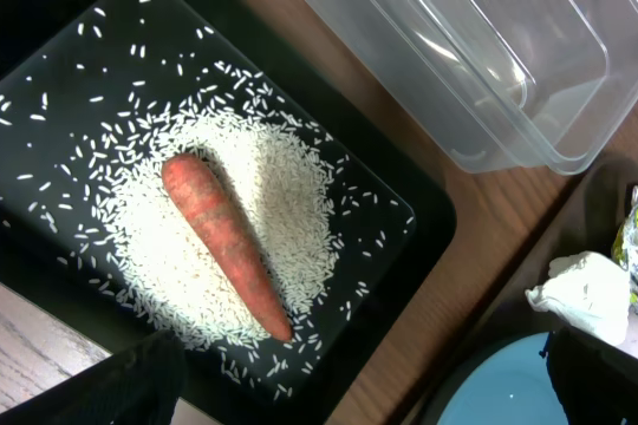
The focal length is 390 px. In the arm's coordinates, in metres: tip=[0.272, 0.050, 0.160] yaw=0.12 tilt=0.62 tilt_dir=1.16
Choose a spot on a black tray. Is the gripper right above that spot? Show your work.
Black tray: at (20, 248)
Spot straight below the gripper: (274, 280)
Offset right in the image ≈ -0.137 m
Offset up in the image ≈ 0.019 m
Image right, in the arm's axes = (cos(yaw), sin(yaw)) = (cos(0.12), sin(0.12)) = (0.993, 0.120)
Image up, in the arm's axes = (-sin(yaw), cos(yaw)) = (-0.120, 0.993)
Move = offset right × image right + offset up × image up = -0.137 × (0.993, 0.120) + 0.019 × (-0.120, 0.993) = (-0.138, 0.002) m
Target = tip + move = (0.272, 0.050) + (-0.138, 0.002) = (0.134, 0.052) m
Length of the move = √((-0.138)² + 0.002²) = 0.138 m
Lined up (within 0.02 m)? 0.138 ≥ 0.02, so no
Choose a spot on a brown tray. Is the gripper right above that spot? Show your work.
Brown tray: at (581, 230)
Spot straight below the gripper: (274, 280)
Offset right in the image ≈ 0.266 m
Offset up in the image ≈ 0.036 m
Image right, in the arm's axes = (cos(yaw), sin(yaw)) = (cos(0.12), sin(0.12)) = (0.993, 0.120)
Image up, in the arm's axes = (-sin(yaw), cos(yaw)) = (-0.120, 0.993)
Move = offset right × image right + offset up × image up = 0.266 × (0.993, 0.120) + 0.036 × (-0.120, 0.993) = (0.260, 0.068) m
Target = tip + move = (0.272, 0.050) + (0.260, 0.068) = (0.532, 0.118) m
Length of the move = √(0.260² + 0.068²) = 0.269 m
Lined up (within 0.02 m)? 0.269 ≥ 0.02, so no
